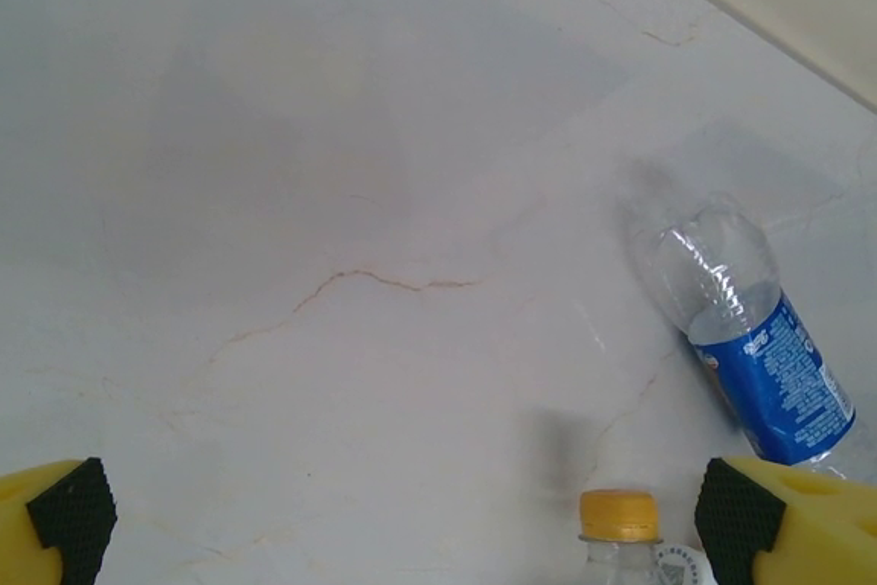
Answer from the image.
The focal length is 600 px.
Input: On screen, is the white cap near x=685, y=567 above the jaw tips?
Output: No.
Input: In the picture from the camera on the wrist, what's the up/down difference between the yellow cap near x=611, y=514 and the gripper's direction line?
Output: Down: 4.6 inches.
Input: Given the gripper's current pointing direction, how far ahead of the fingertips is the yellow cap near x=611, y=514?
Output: 4.0 inches.
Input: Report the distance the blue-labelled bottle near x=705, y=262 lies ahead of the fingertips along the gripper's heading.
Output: 8.2 inches.
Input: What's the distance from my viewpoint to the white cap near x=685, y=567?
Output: 9.9 inches.
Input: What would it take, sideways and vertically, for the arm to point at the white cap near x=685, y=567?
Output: Right: 4.8 inches and down: 6.0 inches.
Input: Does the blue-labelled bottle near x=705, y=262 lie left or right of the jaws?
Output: Right.
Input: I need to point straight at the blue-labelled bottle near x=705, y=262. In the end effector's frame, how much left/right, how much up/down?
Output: Right: 6.3 inches and down: 2.4 inches.
